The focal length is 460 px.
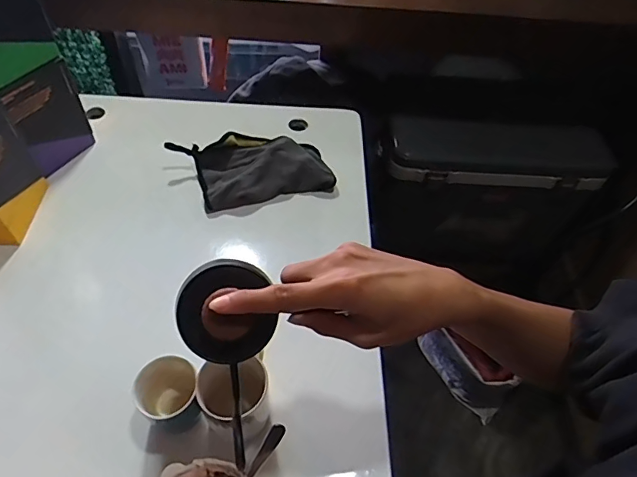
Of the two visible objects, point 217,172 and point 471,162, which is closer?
point 217,172

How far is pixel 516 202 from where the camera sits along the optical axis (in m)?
1.035

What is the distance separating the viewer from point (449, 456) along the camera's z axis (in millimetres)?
1291

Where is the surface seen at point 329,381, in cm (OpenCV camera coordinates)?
(1.4, 17.5, 56.7)

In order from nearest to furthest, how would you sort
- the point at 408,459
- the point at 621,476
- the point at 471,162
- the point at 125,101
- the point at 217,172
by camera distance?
1. the point at 621,476
2. the point at 217,172
3. the point at 125,101
4. the point at 471,162
5. the point at 408,459

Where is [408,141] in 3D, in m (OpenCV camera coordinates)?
(0.188, -0.202, 0.970)

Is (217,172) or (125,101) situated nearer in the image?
(217,172)

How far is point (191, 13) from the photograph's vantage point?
885 millimetres

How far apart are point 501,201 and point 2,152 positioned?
930 millimetres

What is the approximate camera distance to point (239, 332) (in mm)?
316

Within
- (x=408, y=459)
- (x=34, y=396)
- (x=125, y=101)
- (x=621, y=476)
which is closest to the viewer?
(x=621, y=476)

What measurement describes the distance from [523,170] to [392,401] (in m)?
0.760

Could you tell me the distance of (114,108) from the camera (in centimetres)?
83.5

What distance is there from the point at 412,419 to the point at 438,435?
8.3 centimetres

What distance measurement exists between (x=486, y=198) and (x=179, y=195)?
66.8cm

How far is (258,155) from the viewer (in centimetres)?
74.0

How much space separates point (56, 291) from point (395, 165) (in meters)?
0.667

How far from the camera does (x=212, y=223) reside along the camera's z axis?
0.698 meters

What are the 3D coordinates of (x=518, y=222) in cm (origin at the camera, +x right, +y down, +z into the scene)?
(47.6, -3.7, 110.1)

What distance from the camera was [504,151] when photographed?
967mm

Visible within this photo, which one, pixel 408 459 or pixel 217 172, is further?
pixel 408 459

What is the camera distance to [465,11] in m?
0.789

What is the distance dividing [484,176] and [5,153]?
0.847 m
